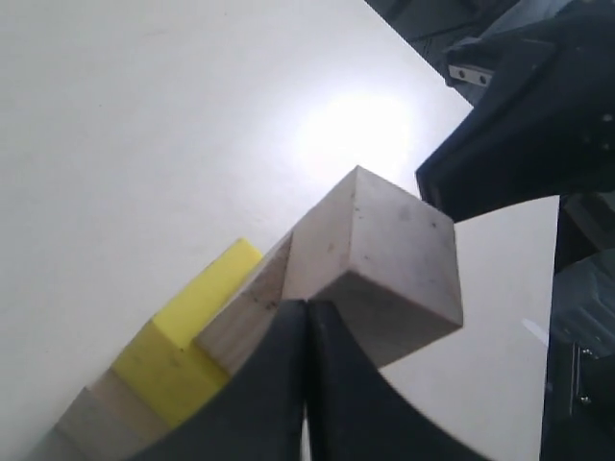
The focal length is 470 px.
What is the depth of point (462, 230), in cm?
60.0
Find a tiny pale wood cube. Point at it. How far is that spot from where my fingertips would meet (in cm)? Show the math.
Where the fingertips would meet: pixel (312, 335), depth ≈ 12.0 cm
Tiny pale wood cube: pixel (375, 252), depth ≈ 11.8 cm
Ahead = object depth - fingertip depth = 11.8 - 12.0 = -0.2 cm
Right of the fingertips ≈ 1.6 cm
Down from the fingertips ≈ -2.1 cm
Distance = sqrt(ahead^2 + right^2 + down^2) = sqrt((-0.2)^2 + 1.6^2 + (-2.1)^2) = 2.6 cm
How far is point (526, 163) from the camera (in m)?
0.158
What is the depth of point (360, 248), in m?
0.116
